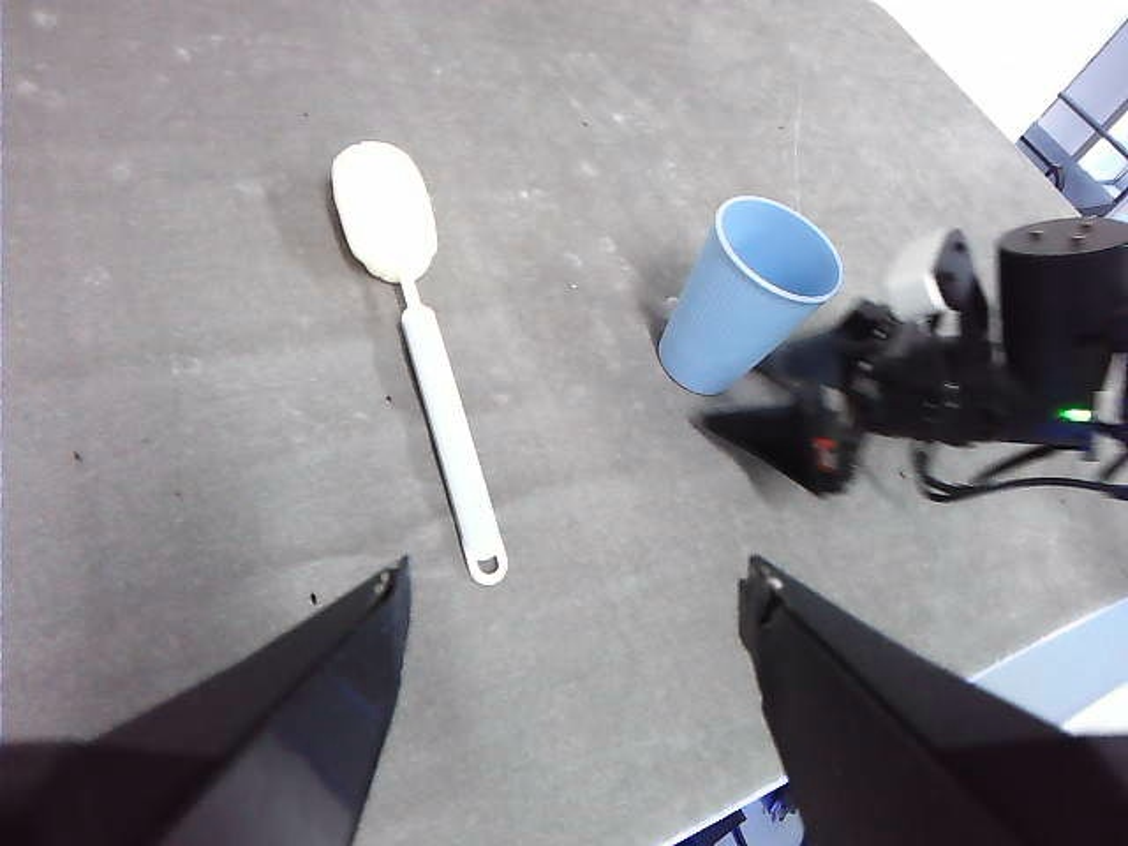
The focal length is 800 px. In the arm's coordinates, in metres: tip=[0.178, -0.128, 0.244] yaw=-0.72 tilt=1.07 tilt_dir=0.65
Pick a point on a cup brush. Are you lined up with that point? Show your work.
Cup brush: at (425, 353)
Going straight down, the gripper lands: below the image
Gap right in the image ≈ -0.011 m
Gap up in the image ≈ 0.243 m
Image right, in the arm's axes = (cos(yaw), sin(yaw)) = (cos(-0.72), sin(-0.72)) = (0.752, -0.659)
Image up, in the arm's axes = (-sin(yaw), cos(yaw)) = (0.659, 0.752)
Move = gap right × image right + gap up × image up = -0.011 × (0.752, -0.659) + 0.243 × (0.659, 0.752) = (0.152, 0.190) m
Goal = tip + move = (0.178, -0.128) + (0.152, 0.190) = (0.330, 0.062) m
Length of the move = √(0.152² + 0.190²) = 0.243 m
Lined up (within 0.02 m)? 0.243 ≥ 0.02, so no
